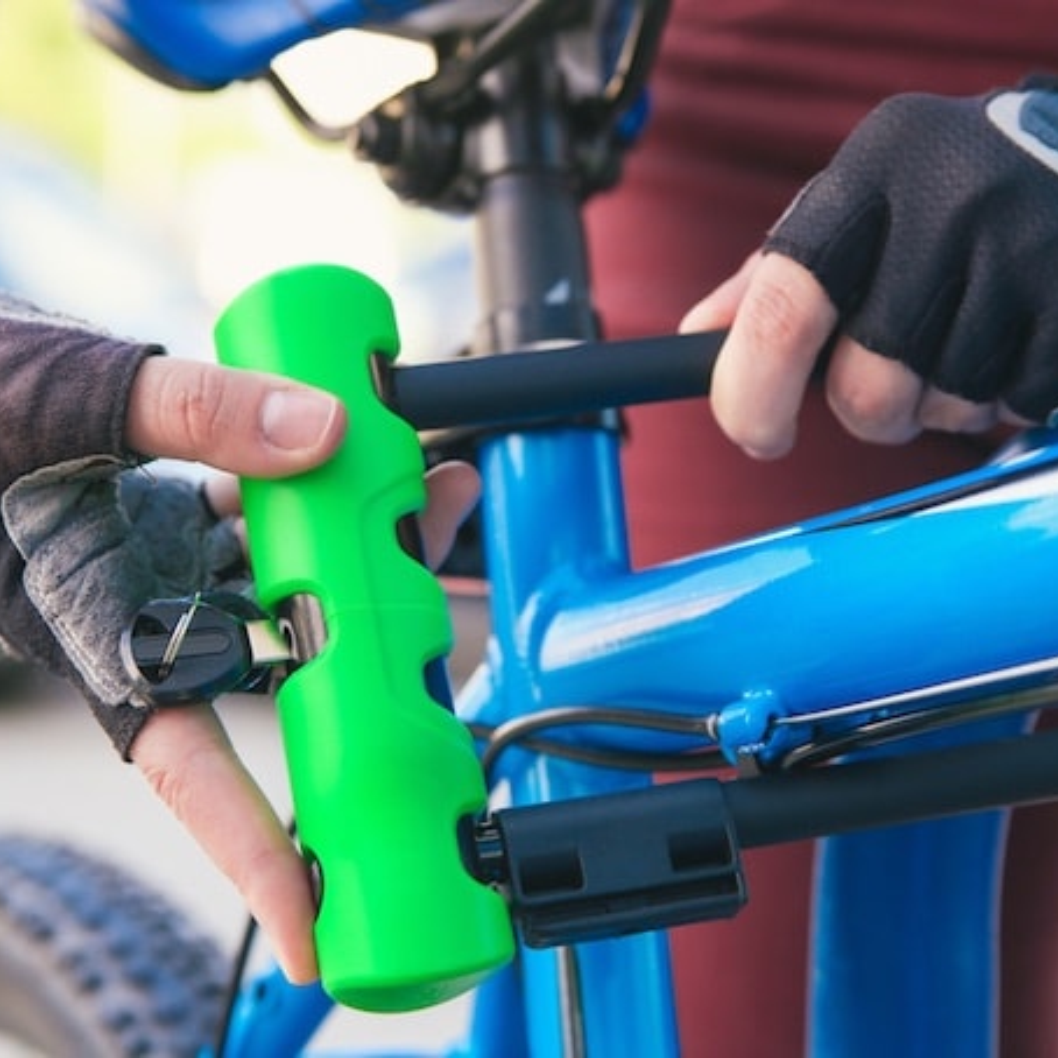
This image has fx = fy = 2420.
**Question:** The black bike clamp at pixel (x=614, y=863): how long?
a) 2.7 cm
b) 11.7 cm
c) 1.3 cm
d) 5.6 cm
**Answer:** d)

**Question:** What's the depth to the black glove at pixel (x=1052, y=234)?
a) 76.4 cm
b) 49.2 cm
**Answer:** b)

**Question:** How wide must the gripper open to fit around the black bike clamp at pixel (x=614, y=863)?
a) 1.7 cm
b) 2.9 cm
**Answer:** b)

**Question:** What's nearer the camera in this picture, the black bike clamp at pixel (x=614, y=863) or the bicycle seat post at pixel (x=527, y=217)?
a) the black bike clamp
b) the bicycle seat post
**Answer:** a)

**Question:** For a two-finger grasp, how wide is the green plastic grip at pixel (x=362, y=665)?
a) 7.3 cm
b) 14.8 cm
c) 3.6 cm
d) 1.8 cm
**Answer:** c)

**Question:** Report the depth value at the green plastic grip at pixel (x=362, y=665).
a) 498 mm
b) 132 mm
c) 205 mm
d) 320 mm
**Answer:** a)

